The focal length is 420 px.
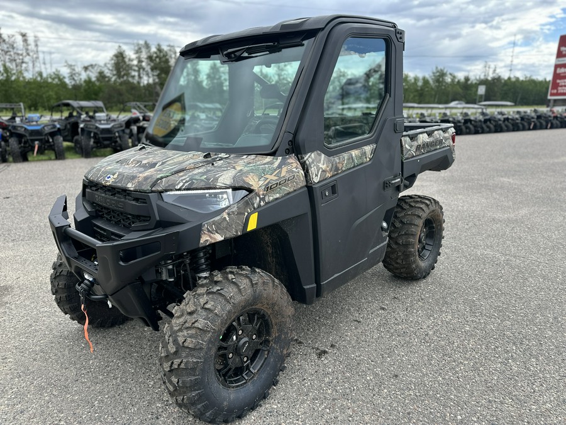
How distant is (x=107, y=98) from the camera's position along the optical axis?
1754 inches

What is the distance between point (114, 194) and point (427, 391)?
2.27 m

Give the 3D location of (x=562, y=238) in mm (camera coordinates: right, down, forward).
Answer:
(3671, 347, 5531)

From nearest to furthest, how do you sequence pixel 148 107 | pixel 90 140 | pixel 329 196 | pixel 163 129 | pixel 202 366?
pixel 202 366 < pixel 329 196 < pixel 163 129 < pixel 90 140 < pixel 148 107

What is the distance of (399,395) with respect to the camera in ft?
8.55

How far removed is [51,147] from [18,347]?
11.3 metres

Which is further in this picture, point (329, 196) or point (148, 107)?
point (148, 107)

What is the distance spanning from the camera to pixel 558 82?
37938mm

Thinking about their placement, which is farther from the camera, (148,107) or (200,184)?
(148,107)

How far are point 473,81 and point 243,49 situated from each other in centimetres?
8599

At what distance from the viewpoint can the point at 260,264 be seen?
9.63ft

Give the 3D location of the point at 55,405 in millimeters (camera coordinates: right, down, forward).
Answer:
(-1386, 1174, 2561)

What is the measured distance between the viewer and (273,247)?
279cm

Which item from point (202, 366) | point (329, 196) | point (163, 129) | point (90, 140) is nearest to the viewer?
point (202, 366)

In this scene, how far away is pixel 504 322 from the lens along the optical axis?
3.46 m

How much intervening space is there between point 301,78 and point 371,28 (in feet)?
2.67

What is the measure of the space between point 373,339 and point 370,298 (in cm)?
69

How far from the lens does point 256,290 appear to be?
238cm

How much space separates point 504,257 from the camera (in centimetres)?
487

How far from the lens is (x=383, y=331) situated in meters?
3.32

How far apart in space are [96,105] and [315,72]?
13649mm

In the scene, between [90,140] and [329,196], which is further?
[90,140]

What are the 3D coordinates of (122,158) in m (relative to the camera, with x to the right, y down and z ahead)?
(-1.07, -0.36, 2.81)
